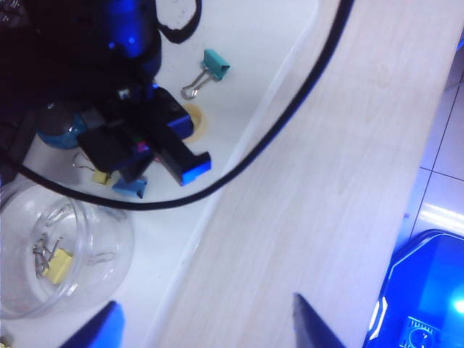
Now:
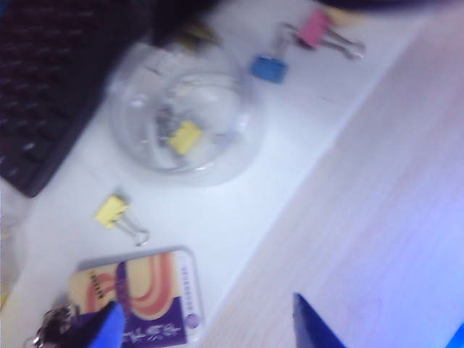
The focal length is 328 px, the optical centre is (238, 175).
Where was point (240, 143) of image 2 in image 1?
[112, 260]
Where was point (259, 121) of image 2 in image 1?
[127, 236]
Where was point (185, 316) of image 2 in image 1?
out of view
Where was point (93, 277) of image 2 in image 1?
out of view
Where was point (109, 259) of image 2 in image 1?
out of view
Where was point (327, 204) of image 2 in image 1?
[215, 295]
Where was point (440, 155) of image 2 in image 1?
[300, 230]
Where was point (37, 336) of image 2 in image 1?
out of view
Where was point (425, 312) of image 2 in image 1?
out of view
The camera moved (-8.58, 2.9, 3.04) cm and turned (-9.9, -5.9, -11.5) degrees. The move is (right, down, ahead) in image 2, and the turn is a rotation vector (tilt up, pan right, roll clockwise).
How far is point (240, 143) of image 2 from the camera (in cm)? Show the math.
In image 1: (112, 260)
Lens distortion: small
Without the rotation = (112, 260) rotated by (9.9, 5.9, 11.5) degrees = (144, 178)
Parallax in x = 144 − 240 = -96 px
Pixels from centre = 144 − 238 = -94 px
Depth = (focal length × move right − pixels from centre × move ahead) / parallax = (328 × (-8.58) − (-94) × 3.04) / (-96) = (-2814.24 − (-285.76)) / (-96) = -2528.48 / (-96) = 26.3 cm
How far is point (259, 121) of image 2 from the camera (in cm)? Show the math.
In image 1: (127, 236)
Lens distortion: small
Without the rotation = (127, 236) rotated by (9.9, 5.9, 11.5) degrees = (160, 159)
Parallax in x = 160 − 259 = -99 px
Pixels from centre = 160 − 238 = -78 px
Depth = (focal length × move right − pixels from centre × move ahead) / parallax = (328 × (-8.58) − (-78) × 3.04) / (-99) = (-2814.24 − (-237.12)) / (-99) = -2577.12 / (-99) = 26.0 cm
